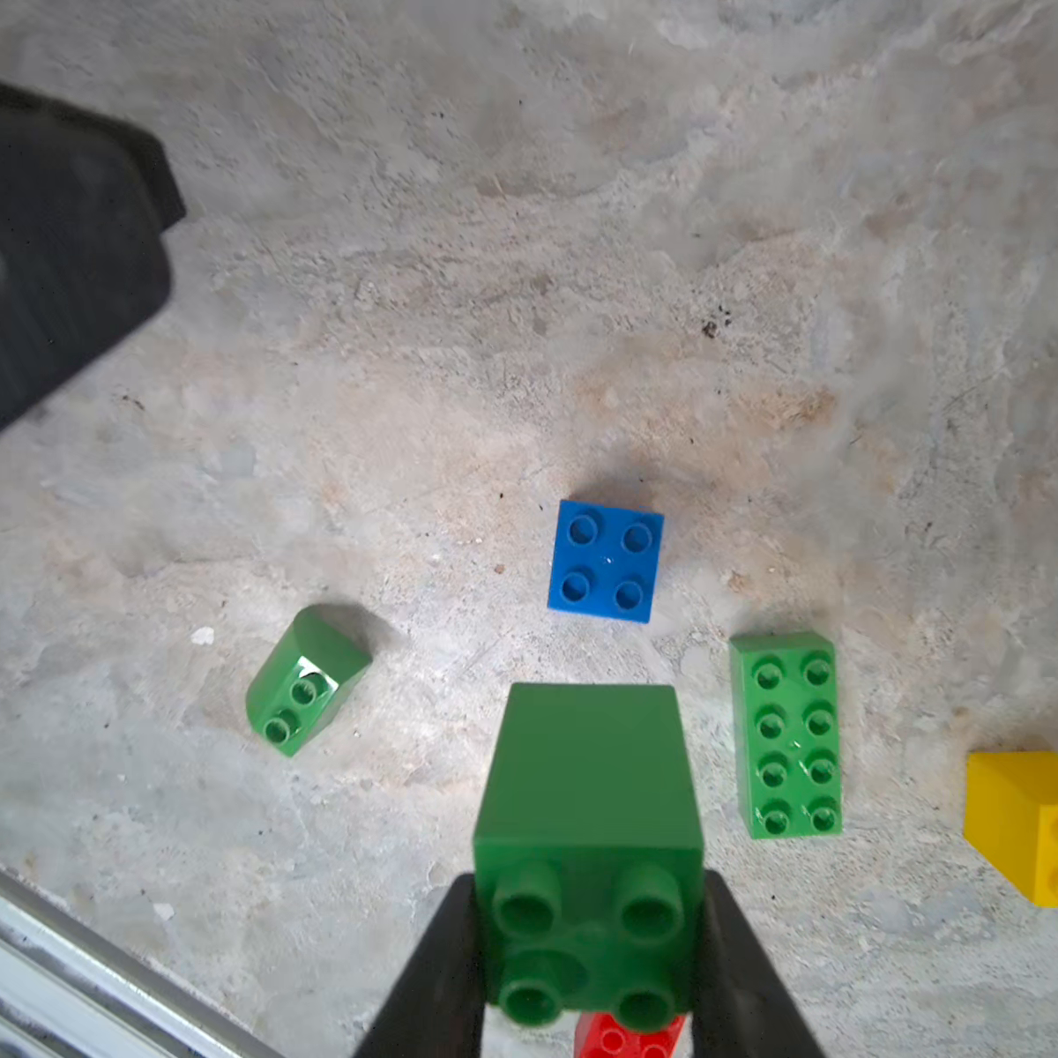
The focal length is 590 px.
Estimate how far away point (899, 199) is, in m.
0.201
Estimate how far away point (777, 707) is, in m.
0.202
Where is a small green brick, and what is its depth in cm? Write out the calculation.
Pixel: (783, 666)
Opposite edges: (781, 635), (793, 836)
Size in pixels = sqrt((793 - 781)^2 + (836 - 635)^2) = 201 px
Real size ≈ 6.7 cm
Distance = focal length * real size / size in pixels = 590 * 6.7 / 201 = 19.7 cm
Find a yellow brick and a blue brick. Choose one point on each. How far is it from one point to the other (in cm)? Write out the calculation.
Yellow brick: at (1054, 824), depth ≈ 18.4 cm
Blue brick: at (607, 553), depth ≈ 18.2 cm
Offset across the image ≈ 16.0 cm
Depth offset = 18.4 - 18.2 = 0.2 cm
Straight-line distance = sqrt(offset across the image^2 + depth offset^2) = sqrt(16.0^2 + 0.2^2) = 16.0 cm
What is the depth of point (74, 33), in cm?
20.7
